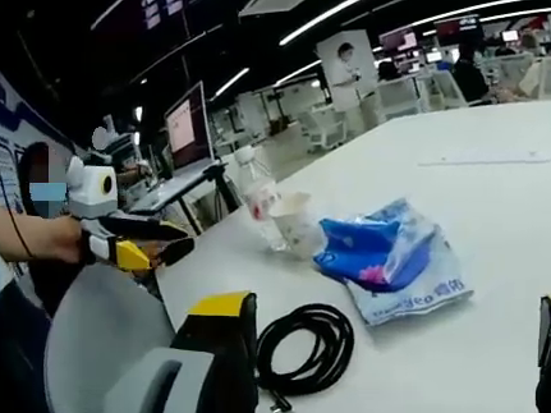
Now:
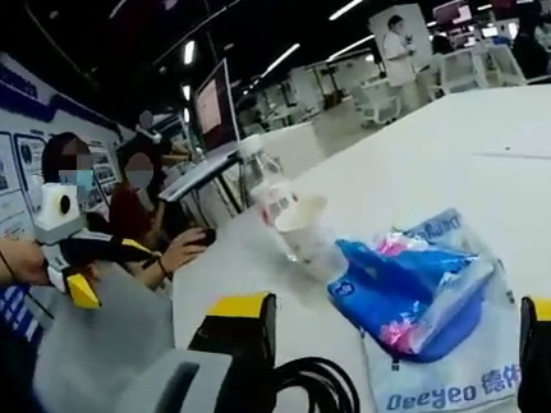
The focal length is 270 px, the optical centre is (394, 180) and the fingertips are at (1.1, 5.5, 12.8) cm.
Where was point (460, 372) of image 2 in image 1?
[420, 289]
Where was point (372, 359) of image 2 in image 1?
[356, 295]
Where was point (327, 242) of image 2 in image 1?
[312, 224]
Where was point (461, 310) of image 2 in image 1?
[415, 253]
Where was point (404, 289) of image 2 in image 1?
[374, 248]
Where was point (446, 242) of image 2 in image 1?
[399, 220]
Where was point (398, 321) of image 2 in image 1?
[372, 265]
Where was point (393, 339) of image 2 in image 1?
[370, 276]
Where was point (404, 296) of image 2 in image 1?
[375, 252]
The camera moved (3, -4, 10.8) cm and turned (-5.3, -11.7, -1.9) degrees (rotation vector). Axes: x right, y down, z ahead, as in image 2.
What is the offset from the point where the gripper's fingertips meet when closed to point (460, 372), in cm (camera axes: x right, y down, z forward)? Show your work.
Same point in image 1: (420, 289)
Lens distortion: too large to triangulate
Depth ≈ 14.1 cm
Right of the camera ≈ 4.4 cm
Down from the camera ≈ 12.7 cm
From the fingertips = (right, down, depth) - fingertips = (4.4, 12.7, 14.1) - (1.1, 5.5, 12.8) = (3.3, 7.2, 1.3) cm
Between the fingers? no
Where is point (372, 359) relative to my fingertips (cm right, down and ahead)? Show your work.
Same point in image 1: (356, 295)
Lens distortion: too large to triangulate
Depth ≈ 17.3 cm
Right of the camera ≈ -1.6 cm
Down from the camera ≈ 13.8 cm
From the fingertips = (right, down, depth) - fingertips = (-1.6, 13.8, 17.3) - (1.1, 5.5, 12.8) = (-2.7, 8.3, 4.5) cm
Between the fingers? no
